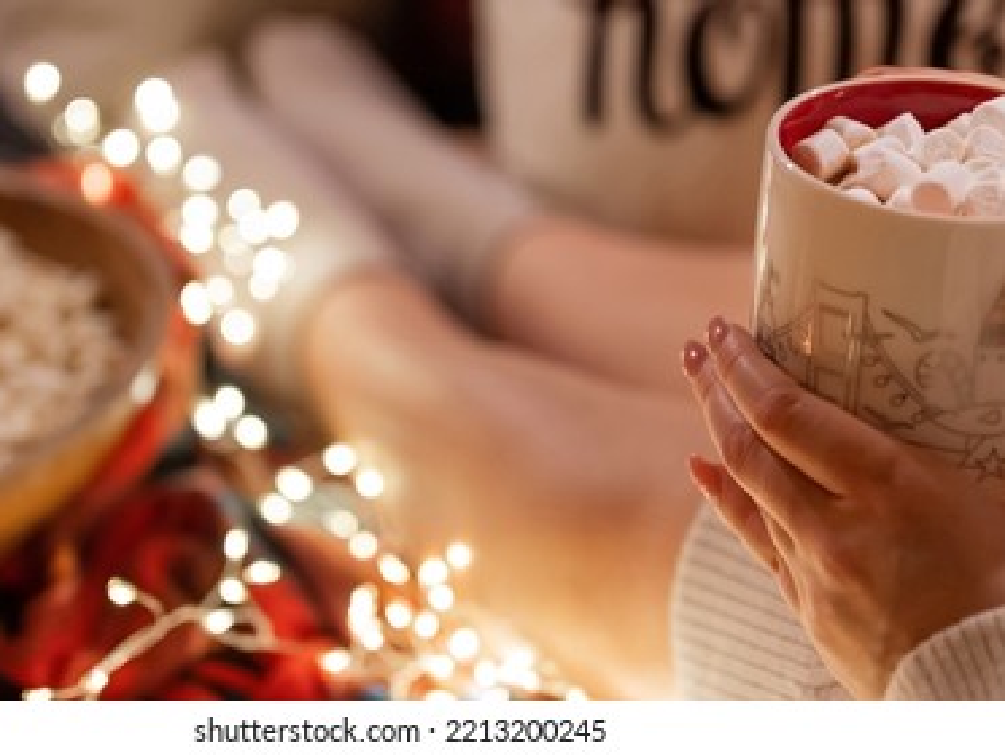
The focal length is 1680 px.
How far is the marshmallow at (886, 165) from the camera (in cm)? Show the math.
Edges: (890, 137), (840, 188)
Real span ≈ 2.0 cm
Span in pixels = √((890 − 840)² + (188 − 137)²) = 71 px
Depth = focal length × real span ÷ span in pixels = 1680 × 2.0 ÷ 71 = 47.3 cm
